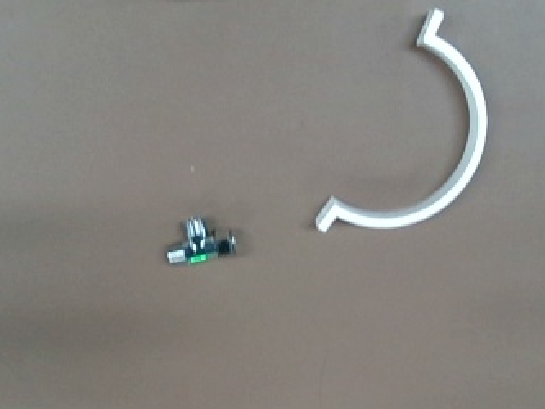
Prompt: I'd like to know the distance between pixel [508, 169] and pixel [364, 134]. (in centimetres)
Response: 12.7 cm

Prompt: So how far away from us is pixel [333, 242] in this picture in centimetres?
Response: 56.0 cm

Prompt: i need the depth for pixel [290, 43]
(in centimetres)
Response: 52.9 cm

Prompt: So how far is pixel [290, 43] from pixel [463, 347] in centimetres?
Response: 31.1 cm

